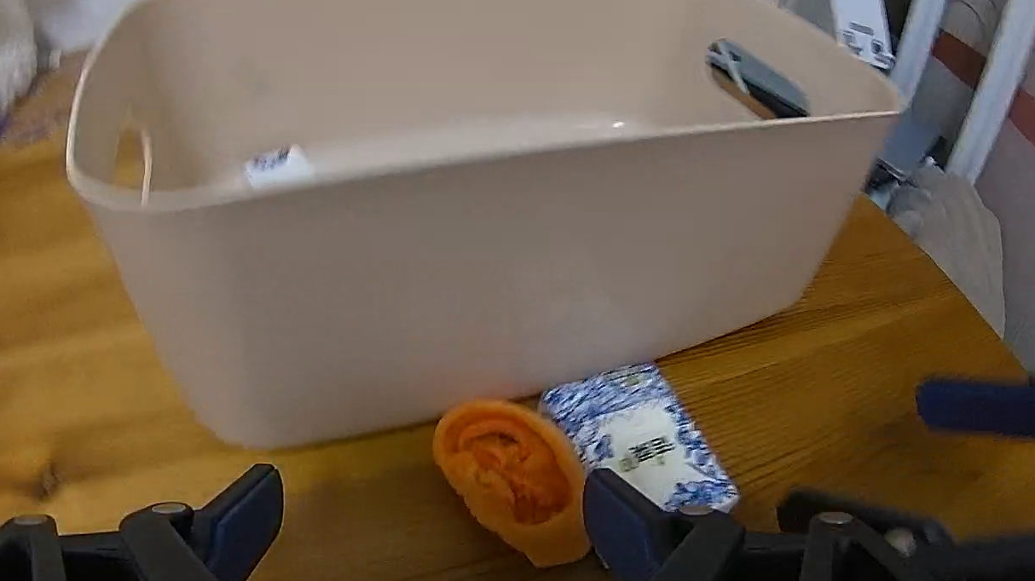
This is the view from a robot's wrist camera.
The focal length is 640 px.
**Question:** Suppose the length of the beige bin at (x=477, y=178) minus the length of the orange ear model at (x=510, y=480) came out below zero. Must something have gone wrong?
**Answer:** yes

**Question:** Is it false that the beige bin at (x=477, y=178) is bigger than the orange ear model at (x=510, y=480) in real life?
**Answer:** no

